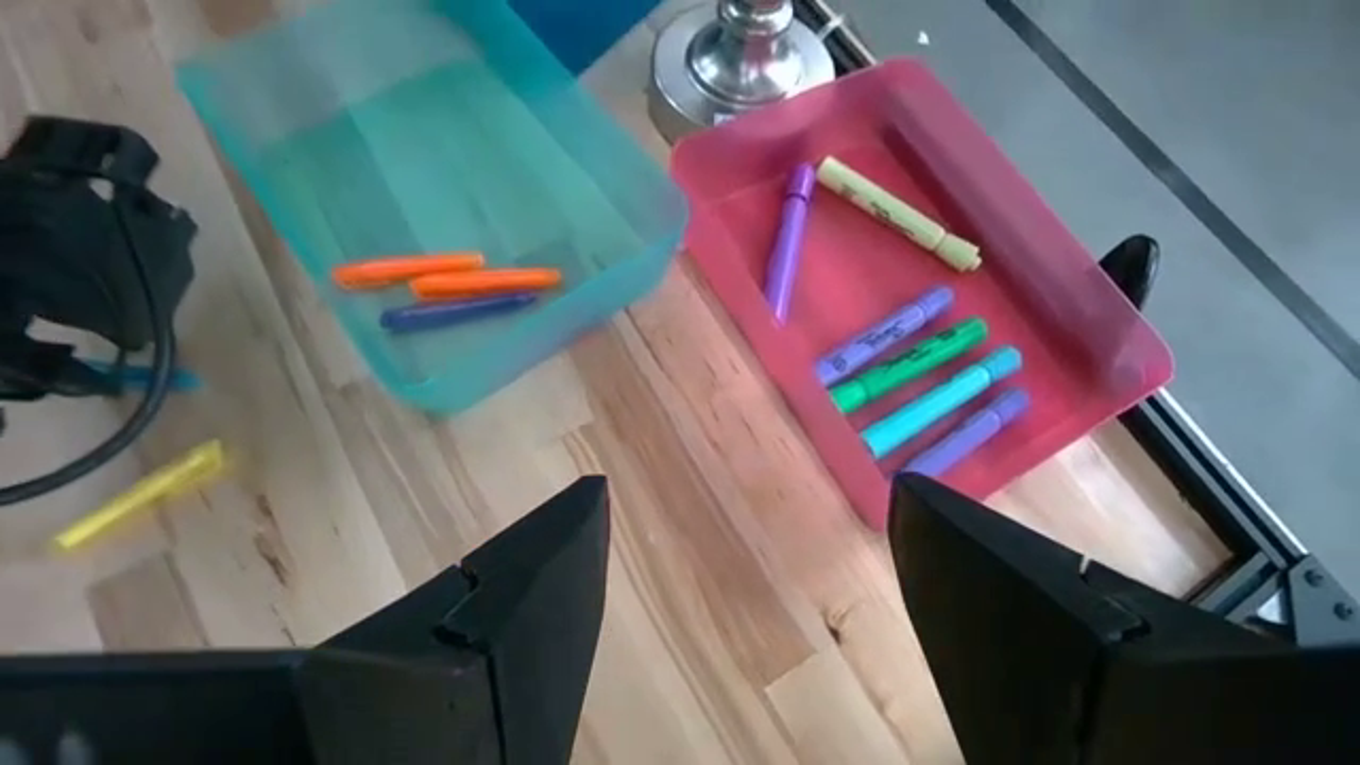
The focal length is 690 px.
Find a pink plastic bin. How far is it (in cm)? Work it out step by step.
Location: (885, 117)
Edges: (766, 364), (1033, 191)
Apparent size = √((1033 - 766)² + (364 - 191)²) = 318 px
Physical size ≈ 19.6 cm
Distance = focal length × physical size / apparent size = 690 × 19.6 / 318 = 42.5 cm
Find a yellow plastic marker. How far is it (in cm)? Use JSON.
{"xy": [200, 466], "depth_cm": 35.9}
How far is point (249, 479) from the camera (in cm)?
36.2
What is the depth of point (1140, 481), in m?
0.408
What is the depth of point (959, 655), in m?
0.084
